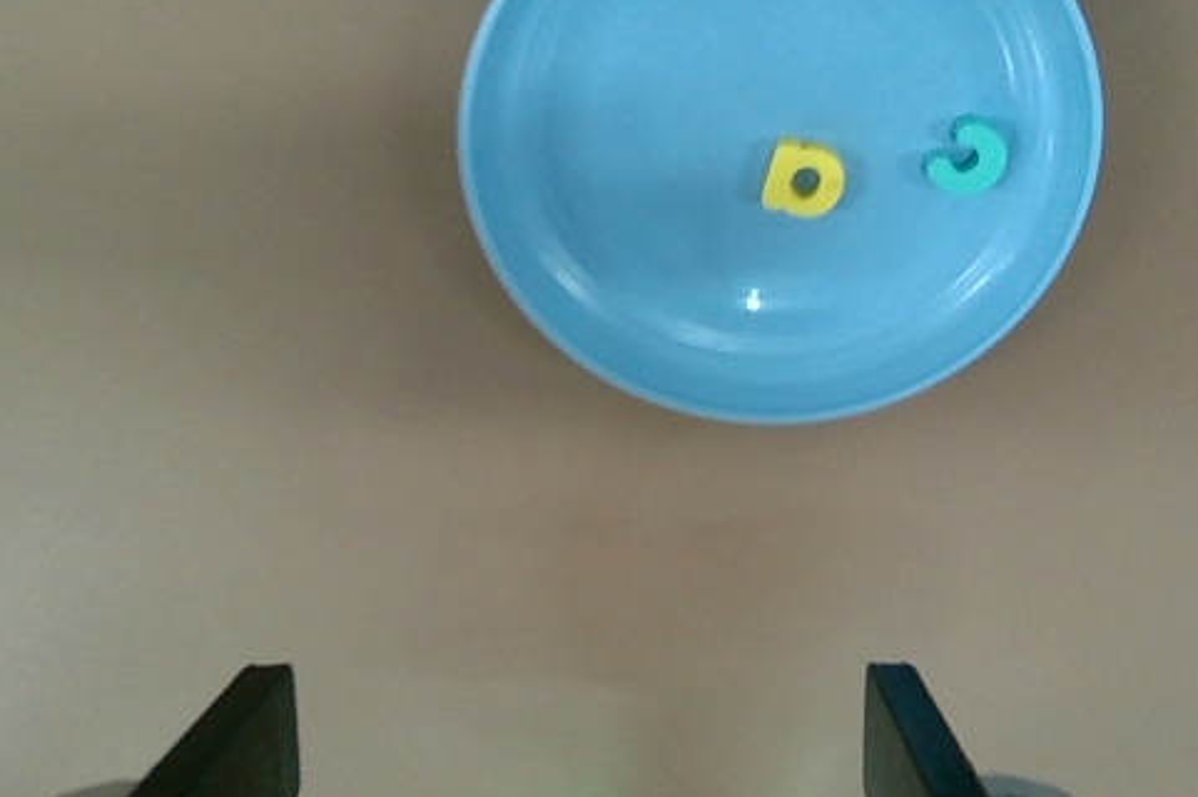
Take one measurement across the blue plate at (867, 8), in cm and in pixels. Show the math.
Actual span: about 19.2 cm
Opposite edges: (459, 127), (1102, 127)
Apparent span = 1102 - 459 = 643 px
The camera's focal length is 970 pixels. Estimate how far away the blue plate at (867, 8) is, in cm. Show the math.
Distance = focal length * actual span / apparent span = 970 * 19.2 / 643 = 29.0 cm
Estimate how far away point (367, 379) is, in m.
0.387
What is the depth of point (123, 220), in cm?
35.6
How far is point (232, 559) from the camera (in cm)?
45.6
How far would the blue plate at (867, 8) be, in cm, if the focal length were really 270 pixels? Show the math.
Distance = focal length * actual span / apparent span = 270 * 19.2 / 643 = 8.1 cm
